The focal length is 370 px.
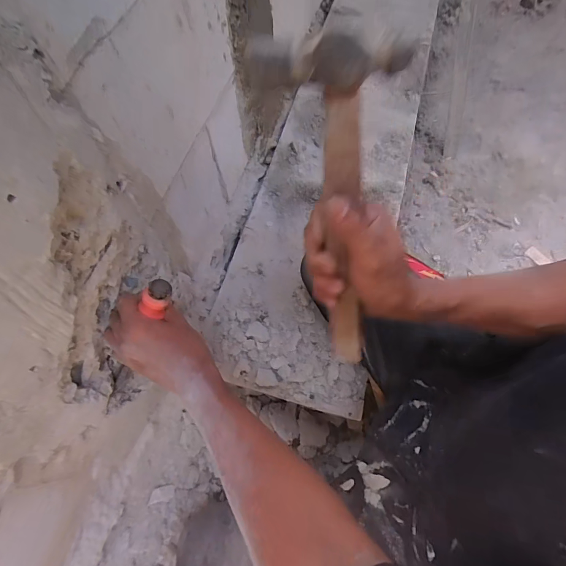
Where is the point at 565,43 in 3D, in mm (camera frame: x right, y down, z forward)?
(857, -727, 1129)

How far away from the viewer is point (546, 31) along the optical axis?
45.49 inches

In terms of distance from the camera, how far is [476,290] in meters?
0.334

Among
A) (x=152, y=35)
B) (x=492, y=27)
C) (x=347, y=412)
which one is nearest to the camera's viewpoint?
(x=152, y=35)

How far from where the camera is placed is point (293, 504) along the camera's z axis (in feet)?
0.971

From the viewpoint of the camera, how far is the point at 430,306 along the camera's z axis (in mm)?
332

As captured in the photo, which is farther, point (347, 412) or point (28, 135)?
point (347, 412)

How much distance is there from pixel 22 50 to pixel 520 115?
1.160 meters

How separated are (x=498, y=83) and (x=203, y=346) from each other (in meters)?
1.202

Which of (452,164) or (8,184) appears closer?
(8,184)

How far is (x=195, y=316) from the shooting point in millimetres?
676

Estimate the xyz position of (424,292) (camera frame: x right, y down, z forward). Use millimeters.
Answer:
(126, 9, 335)

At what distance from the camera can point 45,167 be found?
311 millimetres

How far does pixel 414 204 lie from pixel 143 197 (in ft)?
2.272

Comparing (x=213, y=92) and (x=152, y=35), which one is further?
(x=213, y=92)

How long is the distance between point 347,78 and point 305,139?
63.9 cm

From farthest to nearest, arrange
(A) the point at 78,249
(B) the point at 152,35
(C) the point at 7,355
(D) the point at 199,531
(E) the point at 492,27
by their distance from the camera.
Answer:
(E) the point at 492,27, (D) the point at 199,531, (B) the point at 152,35, (A) the point at 78,249, (C) the point at 7,355

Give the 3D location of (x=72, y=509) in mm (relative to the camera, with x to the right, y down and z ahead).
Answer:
(-282, 304, 506)

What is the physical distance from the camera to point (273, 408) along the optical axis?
677 mm

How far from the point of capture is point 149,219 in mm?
501

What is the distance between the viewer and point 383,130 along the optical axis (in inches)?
34.11

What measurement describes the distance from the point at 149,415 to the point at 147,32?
1.738 ft

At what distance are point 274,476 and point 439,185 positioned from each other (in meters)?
0.851
